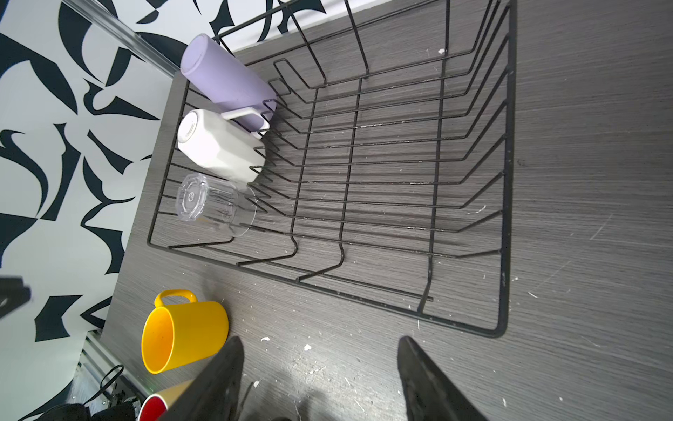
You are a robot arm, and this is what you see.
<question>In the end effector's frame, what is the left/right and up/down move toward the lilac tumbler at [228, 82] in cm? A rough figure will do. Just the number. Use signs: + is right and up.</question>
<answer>[-14, 9]</answer>
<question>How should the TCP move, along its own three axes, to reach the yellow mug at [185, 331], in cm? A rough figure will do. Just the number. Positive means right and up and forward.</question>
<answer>[-19, -19, 16]</answer>
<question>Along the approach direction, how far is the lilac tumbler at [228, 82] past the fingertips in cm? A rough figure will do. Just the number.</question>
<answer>31</answer>
